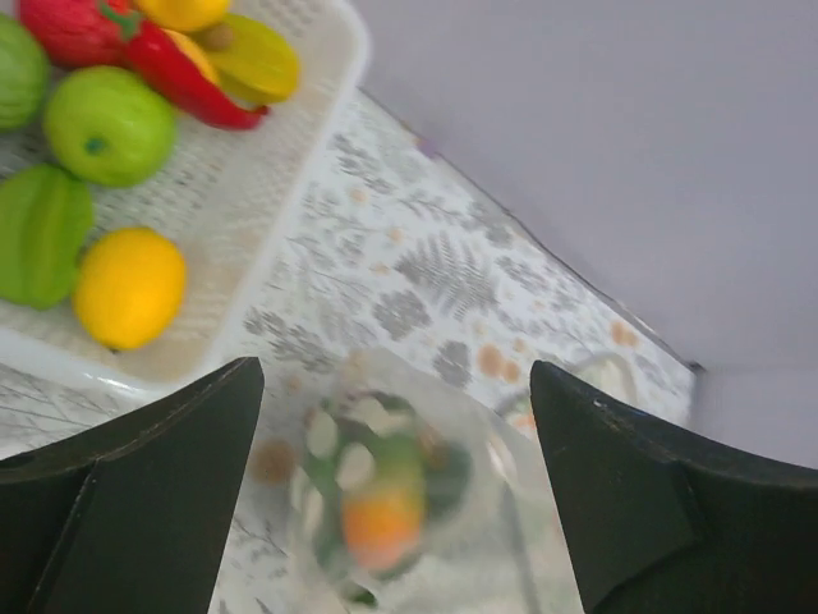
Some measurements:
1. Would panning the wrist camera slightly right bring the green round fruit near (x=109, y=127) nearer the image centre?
No
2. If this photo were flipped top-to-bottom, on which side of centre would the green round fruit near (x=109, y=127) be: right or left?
Left
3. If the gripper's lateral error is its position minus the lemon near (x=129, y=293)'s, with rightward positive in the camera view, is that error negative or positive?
Positive
